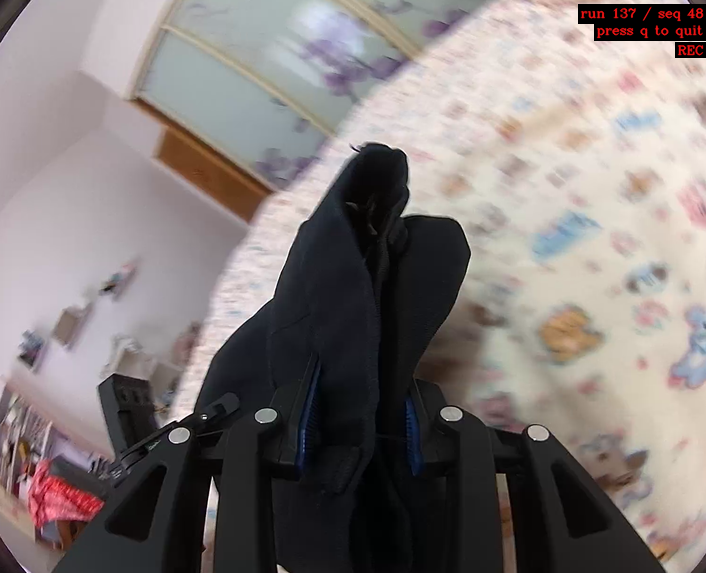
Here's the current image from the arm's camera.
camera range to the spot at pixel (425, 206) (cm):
29.8
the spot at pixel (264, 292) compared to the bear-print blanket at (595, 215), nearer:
bear-print blanket at (595, 215)
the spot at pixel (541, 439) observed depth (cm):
6.1
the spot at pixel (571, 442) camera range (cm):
9.2
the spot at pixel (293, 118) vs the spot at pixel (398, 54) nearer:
spot at pixel (398, 54)
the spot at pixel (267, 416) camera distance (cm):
7.8
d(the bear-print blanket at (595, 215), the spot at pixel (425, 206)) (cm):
18.5
